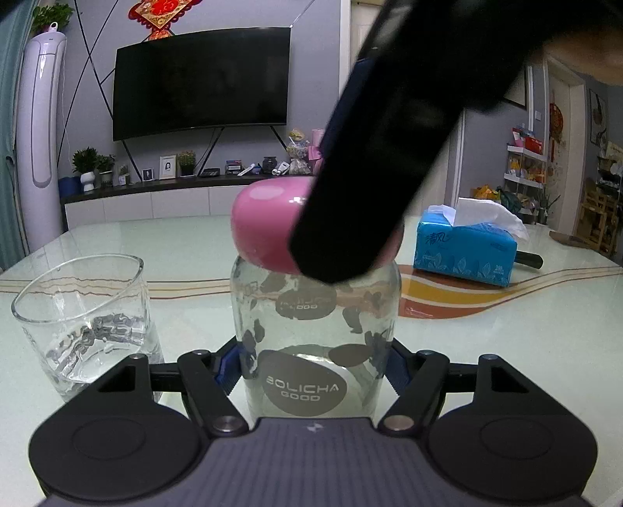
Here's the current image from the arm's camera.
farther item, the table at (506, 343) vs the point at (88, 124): The point at (88, 124)
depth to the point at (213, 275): 0.3 m
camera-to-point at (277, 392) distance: 0.1 m
